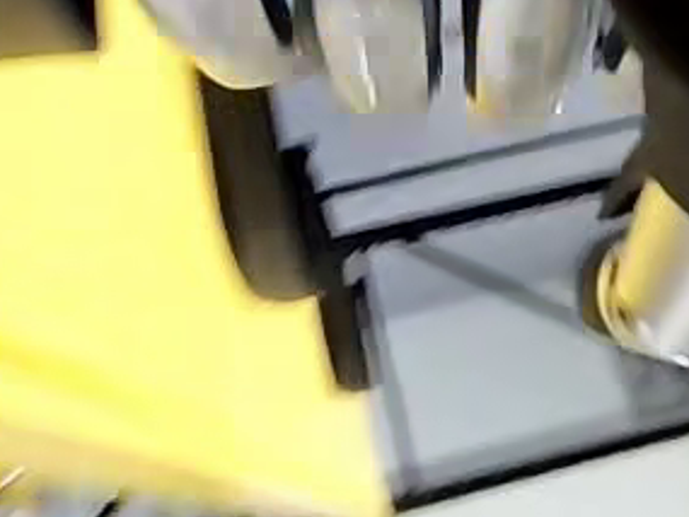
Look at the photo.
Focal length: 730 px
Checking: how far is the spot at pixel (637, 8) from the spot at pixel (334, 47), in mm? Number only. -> 50
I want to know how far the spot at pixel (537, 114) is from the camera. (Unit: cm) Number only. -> 11.4
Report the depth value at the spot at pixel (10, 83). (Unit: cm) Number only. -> 24.0
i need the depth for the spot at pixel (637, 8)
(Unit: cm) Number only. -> 6.5
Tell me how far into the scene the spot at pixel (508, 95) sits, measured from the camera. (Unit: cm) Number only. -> 11.9
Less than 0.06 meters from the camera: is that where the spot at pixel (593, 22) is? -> no
